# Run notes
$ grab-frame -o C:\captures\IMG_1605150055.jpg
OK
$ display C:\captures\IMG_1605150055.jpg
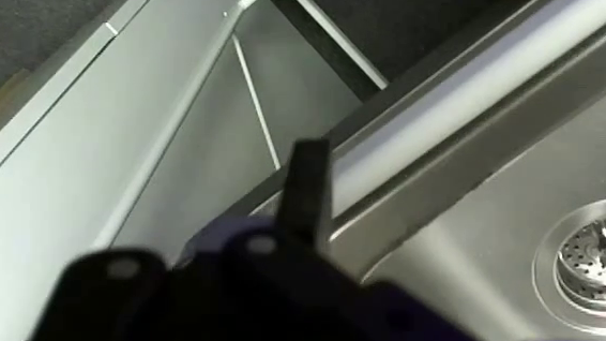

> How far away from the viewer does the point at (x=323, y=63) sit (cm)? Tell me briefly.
124.5 cm from the camera.
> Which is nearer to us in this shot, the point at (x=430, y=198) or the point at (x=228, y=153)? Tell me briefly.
Going with the point at (x=430, y=198).
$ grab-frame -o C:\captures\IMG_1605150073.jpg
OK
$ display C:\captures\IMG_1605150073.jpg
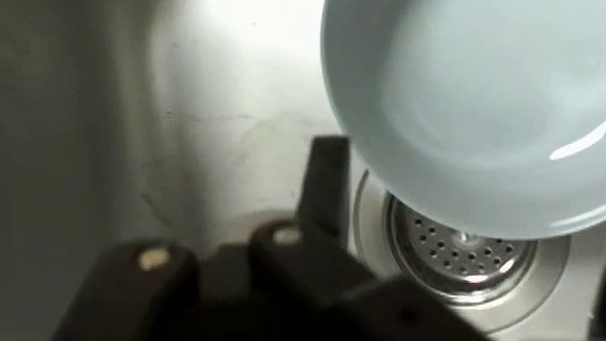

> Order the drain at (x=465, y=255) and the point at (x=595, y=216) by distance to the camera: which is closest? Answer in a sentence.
The nearer one is the point at (x=595, y=216).
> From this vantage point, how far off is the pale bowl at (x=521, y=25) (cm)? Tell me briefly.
41.5 cm or so.
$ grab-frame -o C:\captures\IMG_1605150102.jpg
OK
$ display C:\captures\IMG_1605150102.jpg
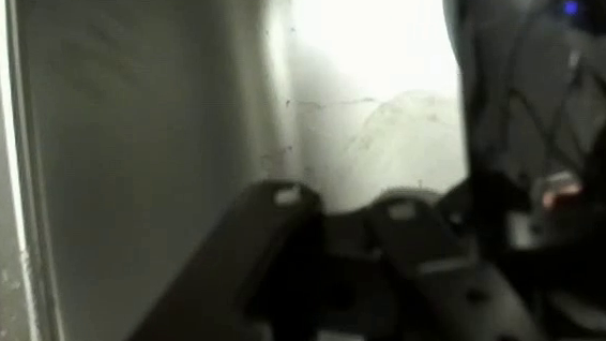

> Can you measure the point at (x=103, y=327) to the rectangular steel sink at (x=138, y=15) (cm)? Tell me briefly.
Best guess: 15.3 cm.
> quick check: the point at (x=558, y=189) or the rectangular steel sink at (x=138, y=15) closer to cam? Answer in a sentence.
The point at (x=558, y=189) is nearer.
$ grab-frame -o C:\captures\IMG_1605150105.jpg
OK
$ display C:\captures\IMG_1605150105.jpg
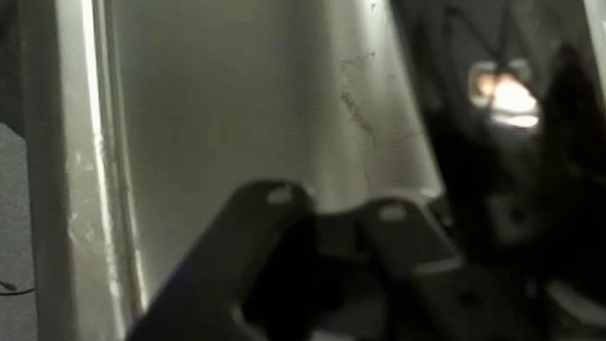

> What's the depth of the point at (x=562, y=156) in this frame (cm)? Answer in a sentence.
I'd estimate 12.2 cm.
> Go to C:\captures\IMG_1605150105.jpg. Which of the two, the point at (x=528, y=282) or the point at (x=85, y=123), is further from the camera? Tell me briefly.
The point at (x=85, y=123).
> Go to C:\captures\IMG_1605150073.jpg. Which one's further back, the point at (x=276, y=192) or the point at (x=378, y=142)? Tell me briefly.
the point at (x=276, y=192)
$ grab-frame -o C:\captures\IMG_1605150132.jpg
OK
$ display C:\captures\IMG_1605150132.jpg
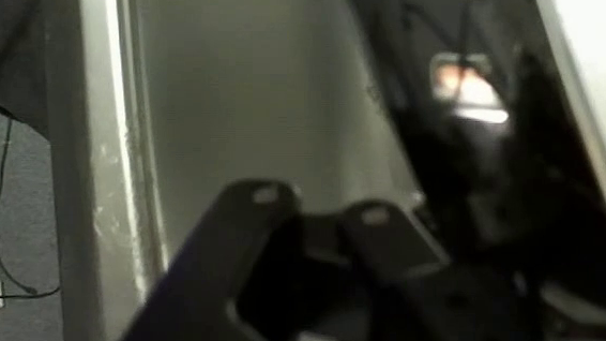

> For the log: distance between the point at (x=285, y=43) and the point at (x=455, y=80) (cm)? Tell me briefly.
approx 26.0 cm
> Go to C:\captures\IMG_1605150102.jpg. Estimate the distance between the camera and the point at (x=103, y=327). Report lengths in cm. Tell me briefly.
Roughly 35.3 cm from the viewpoint.
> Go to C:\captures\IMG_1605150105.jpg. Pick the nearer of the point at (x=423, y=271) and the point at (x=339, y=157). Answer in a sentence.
That's the point at (x=423, y=271).
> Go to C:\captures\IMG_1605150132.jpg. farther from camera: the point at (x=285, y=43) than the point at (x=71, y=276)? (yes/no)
Yes
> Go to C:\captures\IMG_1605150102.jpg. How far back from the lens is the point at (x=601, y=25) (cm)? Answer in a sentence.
It's roughly 12.1 cm from the lens.
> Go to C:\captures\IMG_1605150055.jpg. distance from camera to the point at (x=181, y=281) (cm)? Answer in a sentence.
It's roughly 11.9 cm from the lens.
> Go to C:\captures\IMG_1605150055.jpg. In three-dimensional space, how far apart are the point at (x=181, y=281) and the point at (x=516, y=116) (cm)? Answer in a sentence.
I get 23.9 cm.
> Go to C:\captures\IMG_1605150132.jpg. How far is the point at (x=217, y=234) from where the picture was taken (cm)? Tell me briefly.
11.9 cm, roughly.
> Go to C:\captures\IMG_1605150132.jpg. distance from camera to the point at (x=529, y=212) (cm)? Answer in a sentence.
I'd say 12.1 cm.
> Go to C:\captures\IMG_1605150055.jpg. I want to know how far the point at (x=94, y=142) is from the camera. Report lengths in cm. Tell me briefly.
74.1 cm.
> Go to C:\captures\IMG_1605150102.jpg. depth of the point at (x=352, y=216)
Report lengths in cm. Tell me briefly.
Depth: 12.4 cm.
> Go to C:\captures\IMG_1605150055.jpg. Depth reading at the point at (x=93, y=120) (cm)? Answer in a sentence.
I'd say 75.8 cm.
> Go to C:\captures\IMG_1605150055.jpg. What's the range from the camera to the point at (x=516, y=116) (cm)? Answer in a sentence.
That's 32.8 cm.
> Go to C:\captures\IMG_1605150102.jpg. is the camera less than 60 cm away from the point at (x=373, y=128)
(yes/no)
Yes
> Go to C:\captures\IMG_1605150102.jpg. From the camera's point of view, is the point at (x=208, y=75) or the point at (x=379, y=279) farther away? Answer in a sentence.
I think the point at (x=208, y=75).
